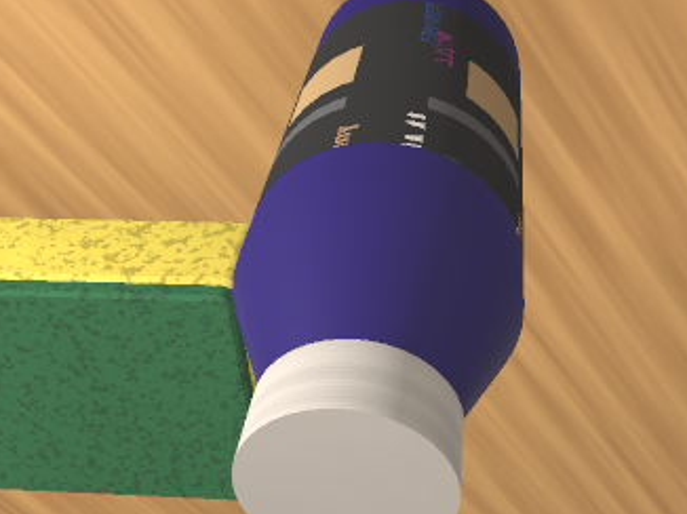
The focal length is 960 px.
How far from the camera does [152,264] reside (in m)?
0.240

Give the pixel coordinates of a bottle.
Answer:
(382, 272)

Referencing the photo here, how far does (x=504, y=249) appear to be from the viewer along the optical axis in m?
0.145

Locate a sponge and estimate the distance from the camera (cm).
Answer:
[36, 350], 24.4 cm

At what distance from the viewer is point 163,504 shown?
0.328m

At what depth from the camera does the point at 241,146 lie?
9.50 inches

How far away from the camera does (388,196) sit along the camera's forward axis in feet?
0.458

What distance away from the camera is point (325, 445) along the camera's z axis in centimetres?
11.9
